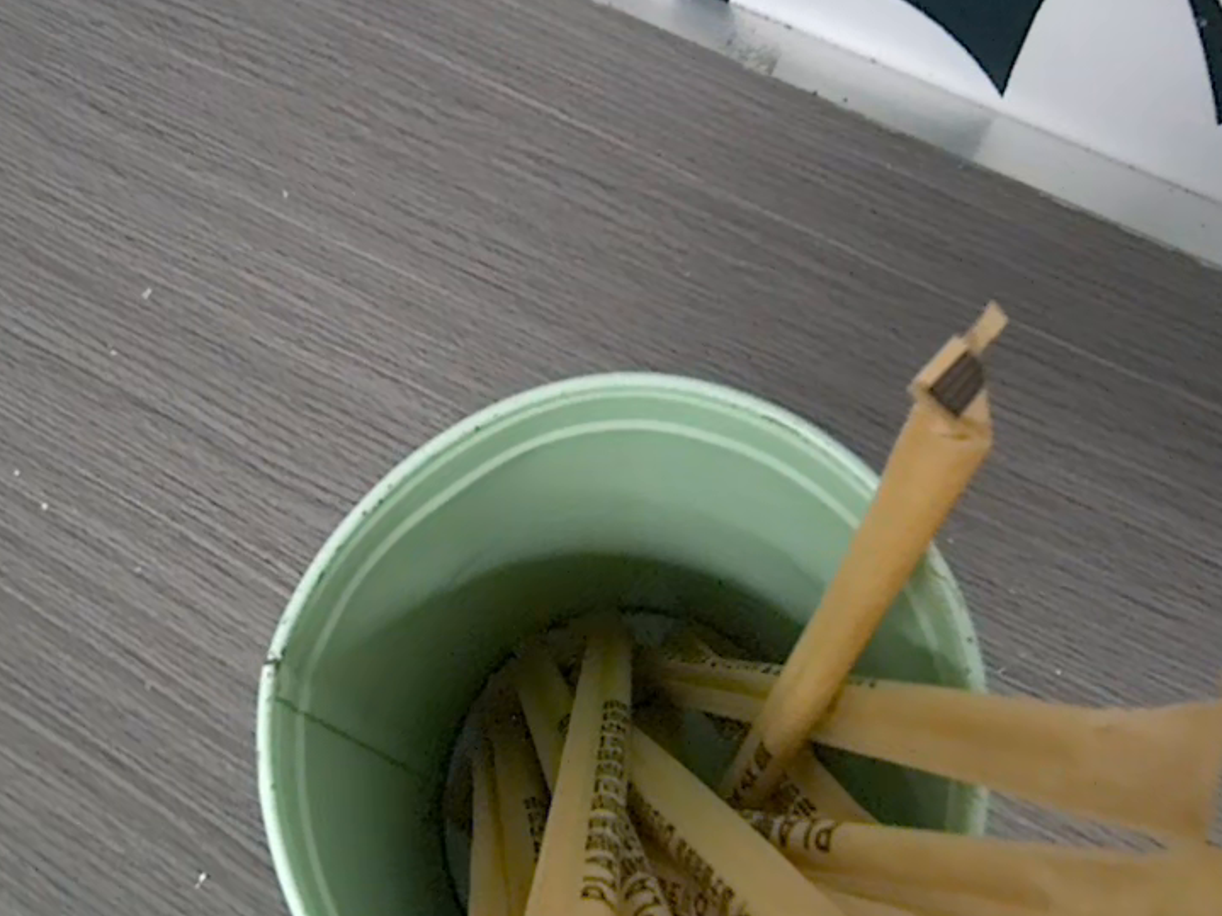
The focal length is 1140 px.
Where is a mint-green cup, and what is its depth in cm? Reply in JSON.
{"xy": [621, 490], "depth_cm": 20.4}
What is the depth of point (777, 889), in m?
0.14
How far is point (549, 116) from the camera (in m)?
0.38
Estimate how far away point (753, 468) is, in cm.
19.1
